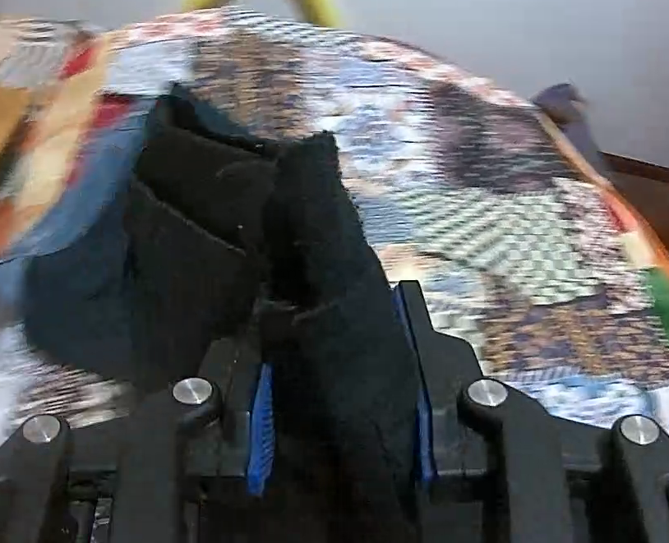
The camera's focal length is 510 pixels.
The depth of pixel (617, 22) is 149.1cm.
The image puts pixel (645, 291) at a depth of 57.0cm.
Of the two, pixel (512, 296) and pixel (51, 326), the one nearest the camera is pixel (51, 326).
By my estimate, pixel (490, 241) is 59.0cm from the camera.
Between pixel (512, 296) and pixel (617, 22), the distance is 159.2cm.
